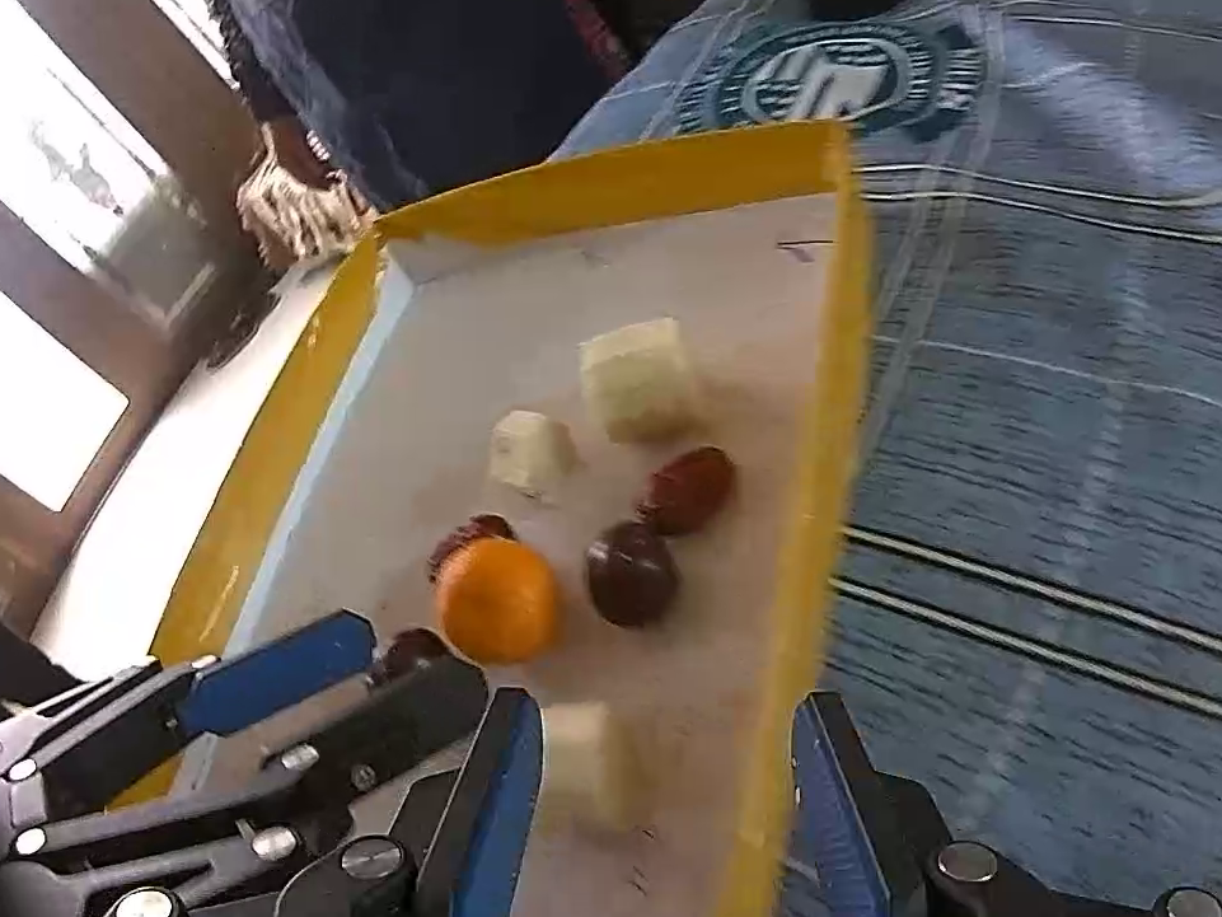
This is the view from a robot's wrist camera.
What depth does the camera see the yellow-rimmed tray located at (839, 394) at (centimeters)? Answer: 20.4
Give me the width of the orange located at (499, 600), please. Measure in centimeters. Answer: 3.8
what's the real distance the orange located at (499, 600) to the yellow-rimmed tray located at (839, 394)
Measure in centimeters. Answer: 10.8
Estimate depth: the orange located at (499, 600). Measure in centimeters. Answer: 21.1
